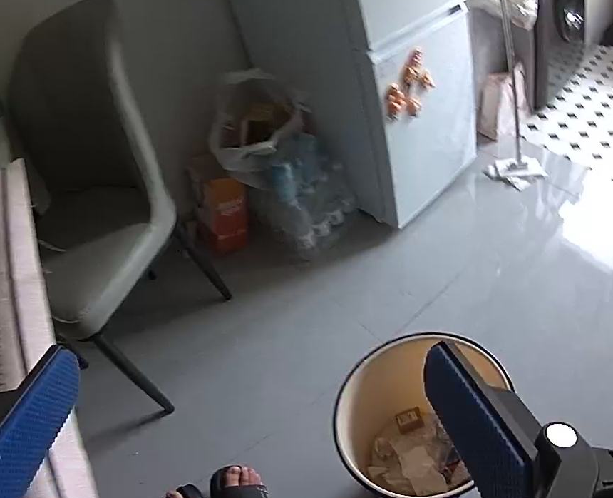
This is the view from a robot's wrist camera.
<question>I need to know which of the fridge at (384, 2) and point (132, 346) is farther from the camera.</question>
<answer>point (132, 346)</answer>
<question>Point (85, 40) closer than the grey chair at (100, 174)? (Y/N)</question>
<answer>Y</answer>
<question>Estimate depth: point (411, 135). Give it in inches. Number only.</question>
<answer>44.0</answer>
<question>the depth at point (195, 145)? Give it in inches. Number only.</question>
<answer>52.6</answer>
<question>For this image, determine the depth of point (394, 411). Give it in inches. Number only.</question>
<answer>28.0</answer>
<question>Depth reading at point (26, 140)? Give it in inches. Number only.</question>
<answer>38.4</answer>
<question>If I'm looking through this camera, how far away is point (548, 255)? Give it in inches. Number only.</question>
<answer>43.9</answer>
